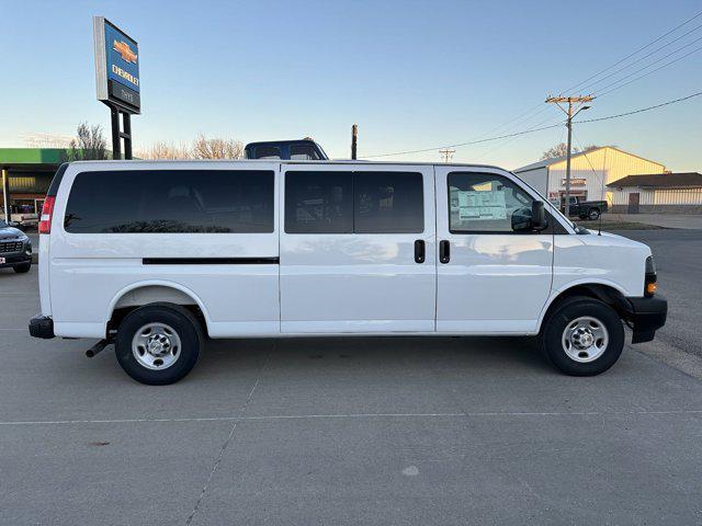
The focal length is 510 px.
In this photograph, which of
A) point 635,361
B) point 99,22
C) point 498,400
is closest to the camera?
point 498,400

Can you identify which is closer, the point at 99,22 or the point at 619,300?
the point at 619,300

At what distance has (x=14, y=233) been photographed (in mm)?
13070

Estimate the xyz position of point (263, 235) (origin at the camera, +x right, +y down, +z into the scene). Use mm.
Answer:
(-840, -269, 4898)

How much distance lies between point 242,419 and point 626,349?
4683 mm

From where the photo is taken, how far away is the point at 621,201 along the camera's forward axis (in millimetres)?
61188

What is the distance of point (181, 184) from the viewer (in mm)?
4914

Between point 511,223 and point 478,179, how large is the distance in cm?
55

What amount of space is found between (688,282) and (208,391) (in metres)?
10.8

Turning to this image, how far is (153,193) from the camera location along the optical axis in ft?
16.0

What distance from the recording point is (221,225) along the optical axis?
488 cm

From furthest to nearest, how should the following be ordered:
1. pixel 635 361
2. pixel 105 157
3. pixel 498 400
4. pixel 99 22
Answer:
1. pixel 105 157
2. pixel 99 22
3. pixel 635 361
4. pixel 498 400

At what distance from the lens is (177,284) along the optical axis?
4.86 metres

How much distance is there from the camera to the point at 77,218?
481cm

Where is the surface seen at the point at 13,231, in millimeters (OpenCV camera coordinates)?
(-8748, -811, 13195)

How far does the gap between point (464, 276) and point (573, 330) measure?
4.15 feet

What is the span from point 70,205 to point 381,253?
2.98 metres

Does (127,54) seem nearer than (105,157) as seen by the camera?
Yes

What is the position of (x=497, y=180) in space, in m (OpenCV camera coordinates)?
(1.48, -0.84, 5.13)

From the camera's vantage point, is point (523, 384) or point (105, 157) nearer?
point (523, 384)

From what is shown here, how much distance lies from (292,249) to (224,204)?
783mm

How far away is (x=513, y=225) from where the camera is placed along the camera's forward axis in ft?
16.6

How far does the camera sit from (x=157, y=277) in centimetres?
485
